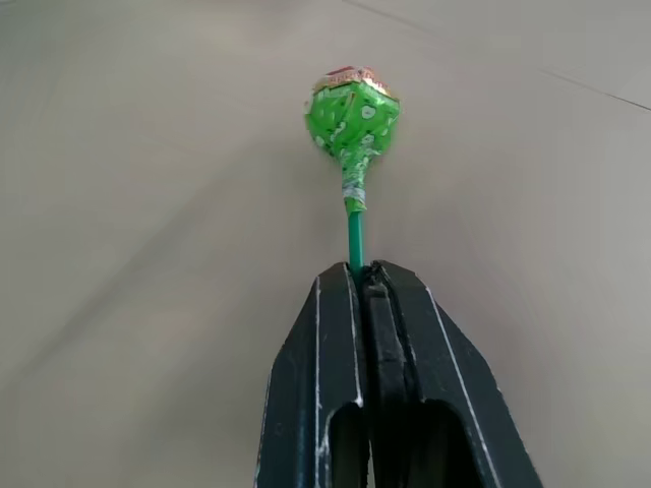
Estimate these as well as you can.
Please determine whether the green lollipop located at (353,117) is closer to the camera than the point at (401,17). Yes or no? yes
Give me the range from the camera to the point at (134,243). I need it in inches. 4.5
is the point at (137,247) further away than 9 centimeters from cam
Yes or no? yes
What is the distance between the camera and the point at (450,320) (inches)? 2.7
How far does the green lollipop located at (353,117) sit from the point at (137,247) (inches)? 2.8
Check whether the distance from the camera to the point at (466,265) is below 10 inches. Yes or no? yes
